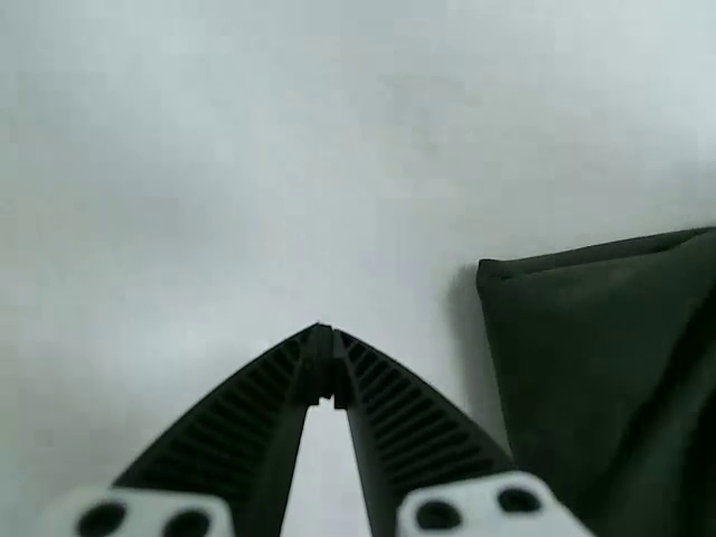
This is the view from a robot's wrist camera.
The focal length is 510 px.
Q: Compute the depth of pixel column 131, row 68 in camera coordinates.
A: 0.155 metres
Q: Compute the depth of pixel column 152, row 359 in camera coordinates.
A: 0.182 metres
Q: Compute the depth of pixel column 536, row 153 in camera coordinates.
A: 0.165 metres
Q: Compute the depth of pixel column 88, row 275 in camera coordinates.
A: 0.172 metres
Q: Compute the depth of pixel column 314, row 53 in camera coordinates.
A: 0.155 metres
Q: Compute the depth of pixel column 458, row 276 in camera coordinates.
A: 0.177 metres
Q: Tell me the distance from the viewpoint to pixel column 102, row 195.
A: 0.165 metres
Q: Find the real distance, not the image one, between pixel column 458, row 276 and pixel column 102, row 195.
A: 0.121 metres
